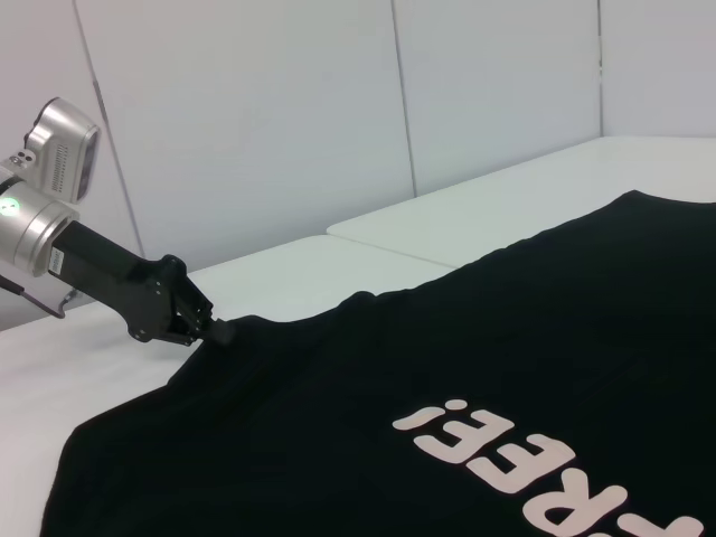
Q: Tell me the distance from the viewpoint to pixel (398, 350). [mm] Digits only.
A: 504
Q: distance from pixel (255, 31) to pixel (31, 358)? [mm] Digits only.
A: 464
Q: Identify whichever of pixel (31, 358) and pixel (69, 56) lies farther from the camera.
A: pixel (69, 56)
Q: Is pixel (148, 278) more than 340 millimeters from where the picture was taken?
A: Yes.
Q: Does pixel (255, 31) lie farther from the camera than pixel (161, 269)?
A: Yes.
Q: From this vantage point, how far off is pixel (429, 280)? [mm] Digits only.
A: 650
